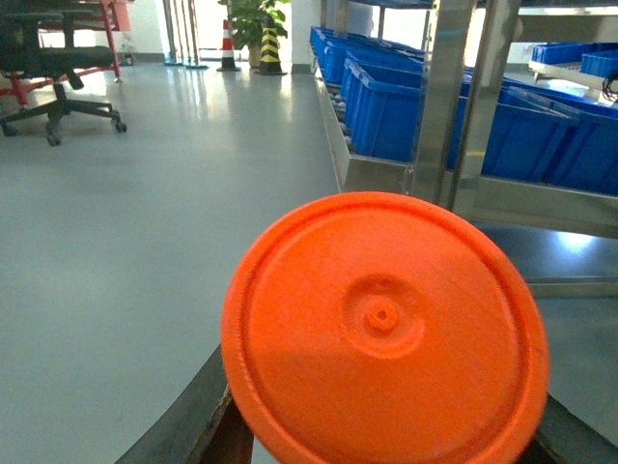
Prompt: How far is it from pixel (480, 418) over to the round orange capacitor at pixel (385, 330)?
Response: 2.0 cm

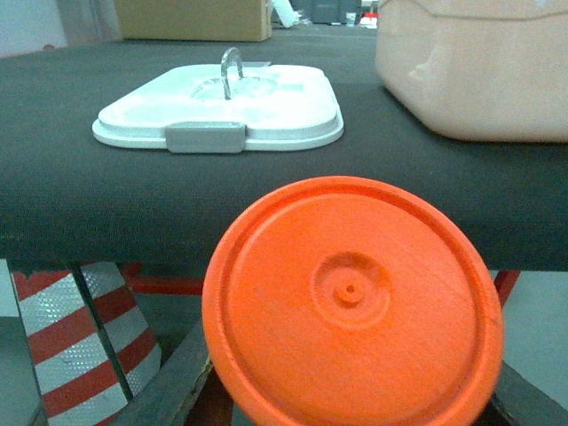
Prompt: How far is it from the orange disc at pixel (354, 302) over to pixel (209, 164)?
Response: 23.8 cm

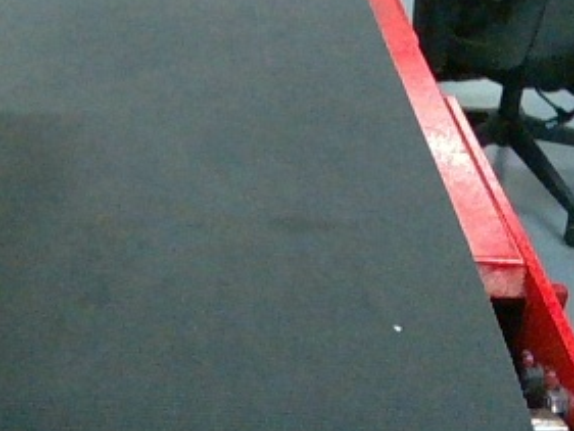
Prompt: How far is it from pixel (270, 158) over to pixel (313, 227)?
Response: 8.9 cm

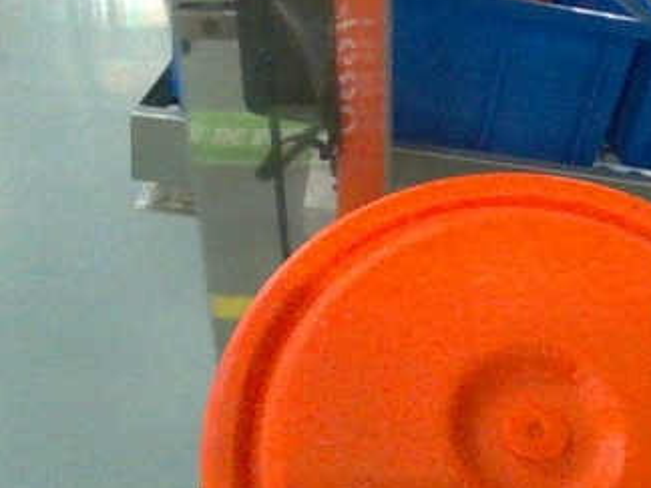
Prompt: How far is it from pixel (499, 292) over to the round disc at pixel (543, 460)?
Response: 1.4 cm

